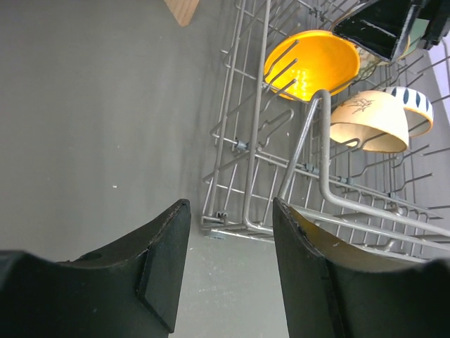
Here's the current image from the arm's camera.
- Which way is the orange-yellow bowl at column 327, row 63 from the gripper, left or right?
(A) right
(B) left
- A
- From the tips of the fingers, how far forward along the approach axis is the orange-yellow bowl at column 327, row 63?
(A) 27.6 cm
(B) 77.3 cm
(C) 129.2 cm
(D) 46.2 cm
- A
